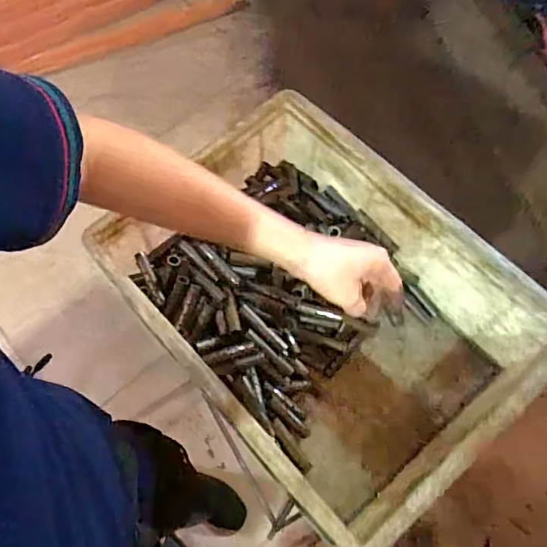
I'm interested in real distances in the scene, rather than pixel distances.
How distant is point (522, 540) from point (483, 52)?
1.519 metres

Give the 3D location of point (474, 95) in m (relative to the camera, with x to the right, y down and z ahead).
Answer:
(0.604, -0.538, 1.579)

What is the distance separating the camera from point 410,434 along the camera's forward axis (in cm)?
65.6

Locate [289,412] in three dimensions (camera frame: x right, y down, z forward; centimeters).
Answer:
(2.0, 17.7, 63.5)

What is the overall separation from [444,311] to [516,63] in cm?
138.2

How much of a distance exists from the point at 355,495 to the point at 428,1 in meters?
1.844

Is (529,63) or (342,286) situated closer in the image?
(342,286)

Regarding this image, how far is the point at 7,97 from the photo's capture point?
253mm

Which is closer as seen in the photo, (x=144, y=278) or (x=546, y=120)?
(x=144, y=278)

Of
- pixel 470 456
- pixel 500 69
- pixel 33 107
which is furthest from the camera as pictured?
pixel 500 69

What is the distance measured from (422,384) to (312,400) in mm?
150

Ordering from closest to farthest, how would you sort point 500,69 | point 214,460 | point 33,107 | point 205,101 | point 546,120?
point 33,107 < point 214,460 < point 546,120 < point 500,69 < point 205,101

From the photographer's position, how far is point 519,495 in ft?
3.976

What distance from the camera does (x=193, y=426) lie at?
4.221 feet

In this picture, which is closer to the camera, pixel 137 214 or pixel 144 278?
pixel 137 214

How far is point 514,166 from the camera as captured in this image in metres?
1.607

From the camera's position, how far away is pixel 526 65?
1702mm

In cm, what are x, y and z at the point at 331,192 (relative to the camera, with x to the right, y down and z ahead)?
(8.3, -11.8, 74.0)

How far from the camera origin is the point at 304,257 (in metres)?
0.446

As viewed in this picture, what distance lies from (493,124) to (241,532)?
1348 millimetres

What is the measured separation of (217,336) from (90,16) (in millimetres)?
2105

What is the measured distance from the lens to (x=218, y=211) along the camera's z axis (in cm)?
42.0

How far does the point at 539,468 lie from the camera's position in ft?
4.106
